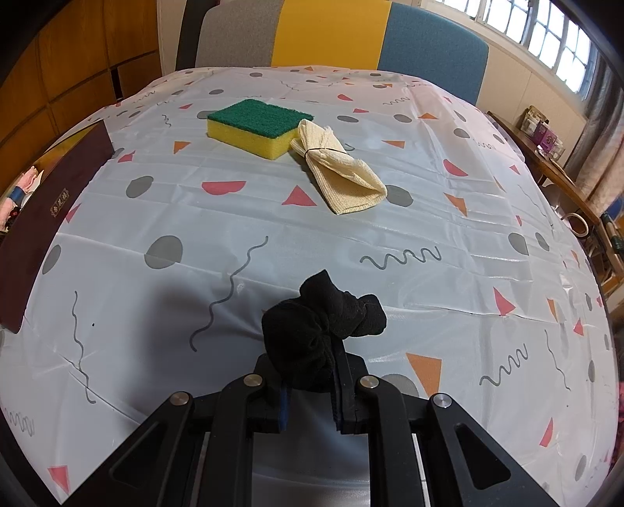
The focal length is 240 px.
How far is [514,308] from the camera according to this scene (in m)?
0.14

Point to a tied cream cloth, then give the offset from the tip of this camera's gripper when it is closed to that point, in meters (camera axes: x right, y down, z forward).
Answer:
(339, 167), offset (0.020, -0.114, 0.035)

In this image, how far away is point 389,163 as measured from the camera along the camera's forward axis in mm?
228

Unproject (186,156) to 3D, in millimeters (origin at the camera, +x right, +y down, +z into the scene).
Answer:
(-129, -119, 204)

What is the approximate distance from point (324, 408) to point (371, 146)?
0.869ft

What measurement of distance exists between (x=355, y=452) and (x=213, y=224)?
0.17m

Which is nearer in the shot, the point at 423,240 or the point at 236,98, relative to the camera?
the point at 423,240

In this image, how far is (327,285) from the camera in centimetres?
9.0

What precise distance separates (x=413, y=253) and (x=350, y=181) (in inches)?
2.92

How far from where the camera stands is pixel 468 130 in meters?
0.29

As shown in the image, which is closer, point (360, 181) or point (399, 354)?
point (399, 354)

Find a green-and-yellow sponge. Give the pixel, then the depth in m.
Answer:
(259, 127), 0.195 m

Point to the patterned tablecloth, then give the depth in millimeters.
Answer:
(390, 242), 168 millimeters

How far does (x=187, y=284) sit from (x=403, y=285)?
136mm

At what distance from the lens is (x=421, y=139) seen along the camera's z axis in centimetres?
27.2

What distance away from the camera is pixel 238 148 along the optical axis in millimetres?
216

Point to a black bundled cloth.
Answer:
[320, 332]

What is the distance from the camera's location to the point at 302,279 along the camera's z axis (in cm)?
14.3

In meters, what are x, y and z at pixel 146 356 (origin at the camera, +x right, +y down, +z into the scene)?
(-0.090, 0.046, 0.103)

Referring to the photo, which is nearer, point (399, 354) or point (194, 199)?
point (399, 354)

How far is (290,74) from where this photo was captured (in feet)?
1.45

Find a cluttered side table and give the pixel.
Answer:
(546,148)
